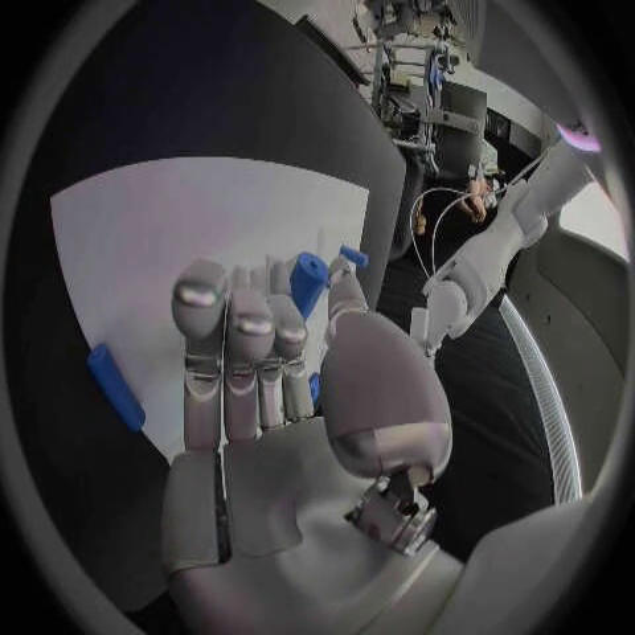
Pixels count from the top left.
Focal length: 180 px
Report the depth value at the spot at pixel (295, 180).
5.8 in
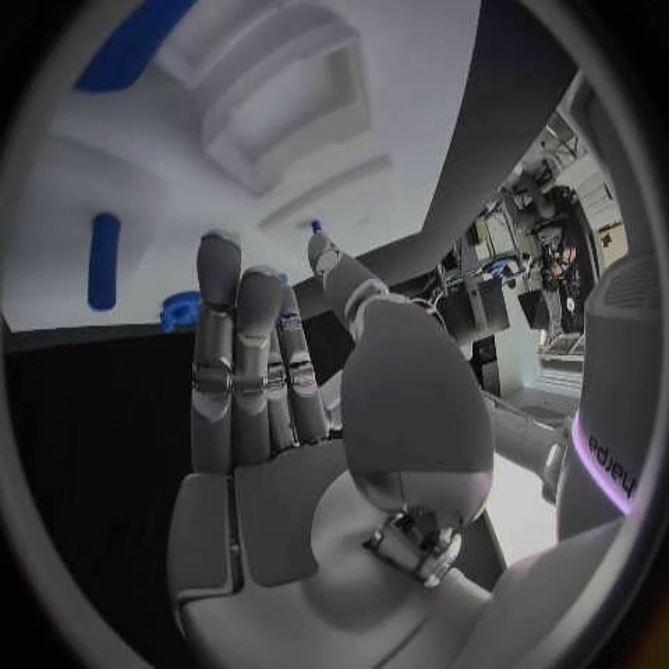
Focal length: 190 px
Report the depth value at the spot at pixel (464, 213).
8.6 in
